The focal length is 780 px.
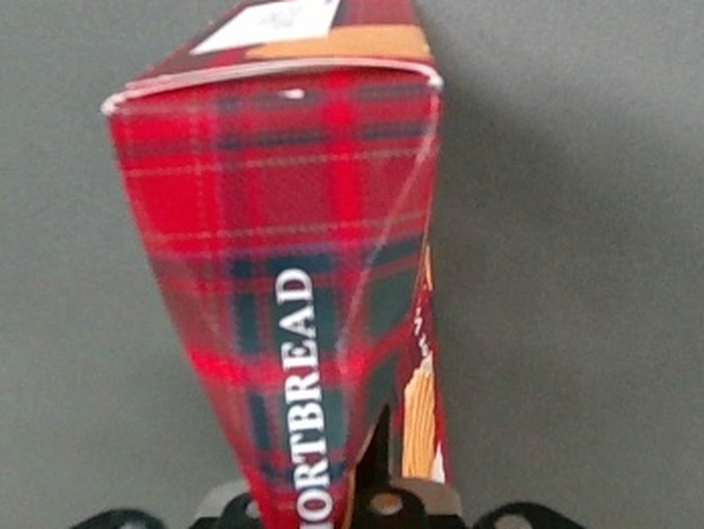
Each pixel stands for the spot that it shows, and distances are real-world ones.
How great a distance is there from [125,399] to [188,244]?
0.159 meters

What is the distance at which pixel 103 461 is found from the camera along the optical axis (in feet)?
0.814

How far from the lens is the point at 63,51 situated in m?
0.201

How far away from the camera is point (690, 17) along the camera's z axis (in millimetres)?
181

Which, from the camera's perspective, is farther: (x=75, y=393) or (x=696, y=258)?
(x=75, y=393)

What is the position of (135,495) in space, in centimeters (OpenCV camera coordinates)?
(-6.6, 7.1, 25.2)

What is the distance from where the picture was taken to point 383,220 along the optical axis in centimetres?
9.4

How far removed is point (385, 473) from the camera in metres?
0.135

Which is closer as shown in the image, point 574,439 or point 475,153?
point 475,153

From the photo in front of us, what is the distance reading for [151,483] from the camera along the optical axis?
0.818 feet

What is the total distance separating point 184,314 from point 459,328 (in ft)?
0.432

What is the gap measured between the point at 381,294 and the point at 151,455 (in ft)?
0.555

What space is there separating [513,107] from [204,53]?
0.112 metres

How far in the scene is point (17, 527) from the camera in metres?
0.261

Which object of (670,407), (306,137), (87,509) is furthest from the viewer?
(87,509)

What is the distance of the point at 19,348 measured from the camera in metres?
0.236

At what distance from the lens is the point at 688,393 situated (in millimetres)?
219

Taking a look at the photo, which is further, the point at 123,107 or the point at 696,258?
the point at 696,258

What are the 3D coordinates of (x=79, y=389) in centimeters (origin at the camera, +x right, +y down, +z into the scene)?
(-8.0, 3.6, 23.9)

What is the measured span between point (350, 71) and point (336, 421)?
1.70 inches

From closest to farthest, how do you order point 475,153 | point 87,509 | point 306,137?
point 306,137, point 475,153, point 87,509

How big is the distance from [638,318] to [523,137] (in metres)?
0.061

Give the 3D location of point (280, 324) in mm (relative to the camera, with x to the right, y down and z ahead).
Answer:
(-8, 7, 95)
